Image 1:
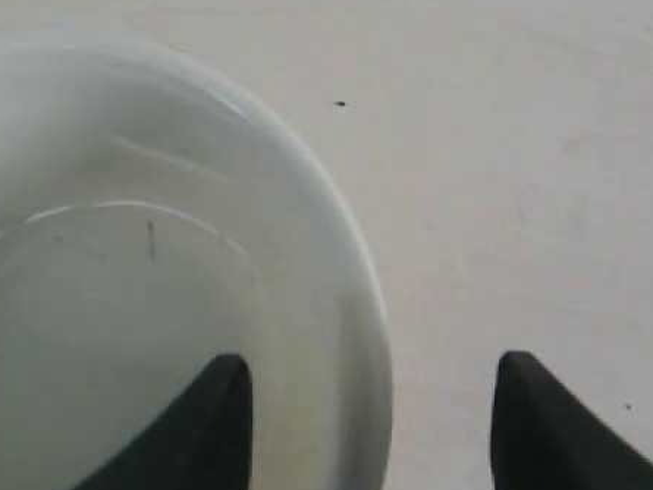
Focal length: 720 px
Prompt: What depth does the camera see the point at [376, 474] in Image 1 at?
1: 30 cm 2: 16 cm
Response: 2

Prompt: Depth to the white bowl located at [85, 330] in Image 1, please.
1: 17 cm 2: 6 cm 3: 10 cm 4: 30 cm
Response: 1

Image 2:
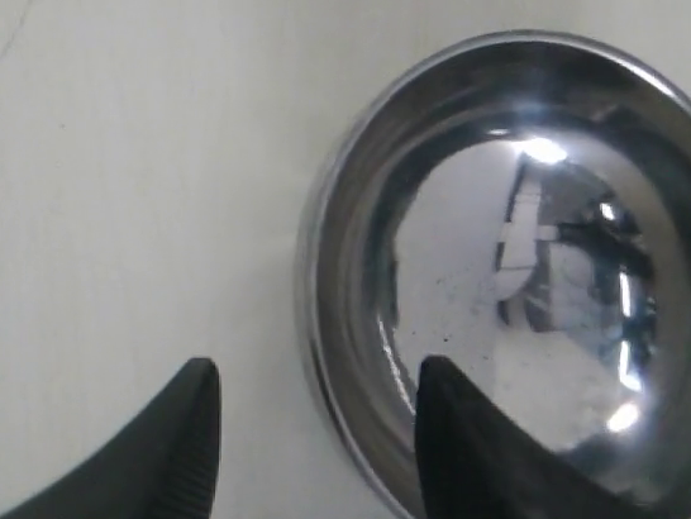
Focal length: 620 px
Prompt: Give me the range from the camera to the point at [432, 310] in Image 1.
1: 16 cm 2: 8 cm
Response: 1

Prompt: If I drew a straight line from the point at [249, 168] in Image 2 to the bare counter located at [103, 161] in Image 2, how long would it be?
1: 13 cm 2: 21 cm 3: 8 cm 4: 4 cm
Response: 4

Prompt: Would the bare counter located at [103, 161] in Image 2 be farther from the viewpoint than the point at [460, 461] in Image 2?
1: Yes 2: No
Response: 1

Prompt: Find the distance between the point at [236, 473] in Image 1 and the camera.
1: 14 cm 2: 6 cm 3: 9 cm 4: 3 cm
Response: 3

